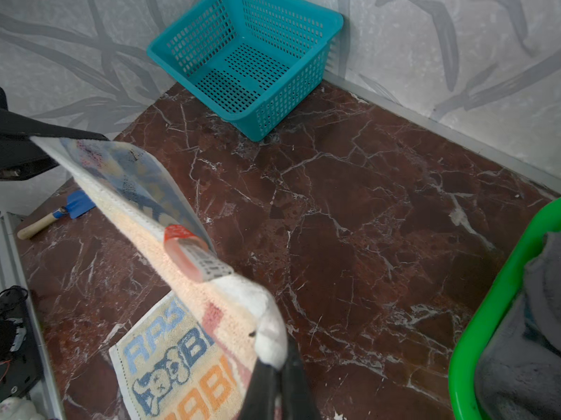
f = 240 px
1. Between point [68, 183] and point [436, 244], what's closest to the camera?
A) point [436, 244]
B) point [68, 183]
A)
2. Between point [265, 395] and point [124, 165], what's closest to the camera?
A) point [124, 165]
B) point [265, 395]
B)
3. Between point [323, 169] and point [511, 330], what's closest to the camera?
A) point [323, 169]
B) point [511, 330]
B)
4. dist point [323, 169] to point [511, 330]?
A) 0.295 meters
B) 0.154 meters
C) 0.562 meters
A)
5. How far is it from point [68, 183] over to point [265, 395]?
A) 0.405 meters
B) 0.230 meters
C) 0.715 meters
C)
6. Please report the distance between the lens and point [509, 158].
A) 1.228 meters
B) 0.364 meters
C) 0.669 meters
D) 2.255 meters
B)
